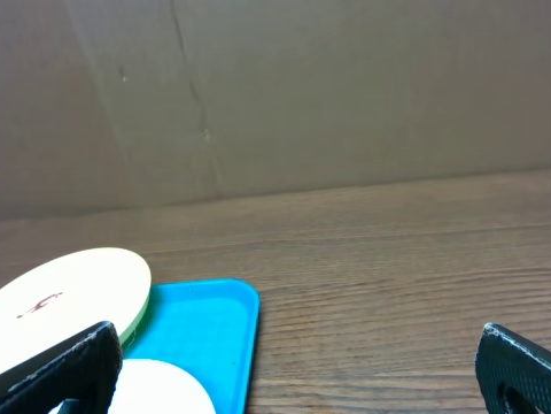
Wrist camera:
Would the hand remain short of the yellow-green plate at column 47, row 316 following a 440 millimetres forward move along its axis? No.
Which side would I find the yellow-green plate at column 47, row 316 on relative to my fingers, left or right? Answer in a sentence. Relative to my fingers, the yellow-green plate at column 47, row 316 is on my left.
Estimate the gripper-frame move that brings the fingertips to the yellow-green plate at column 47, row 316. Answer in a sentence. The fingertips will meet the yellow-green plate at column 47, row 316 after a gripper-frame move of 266 millimetres to the left, 199 millimetres down and 234 millimetres forward.
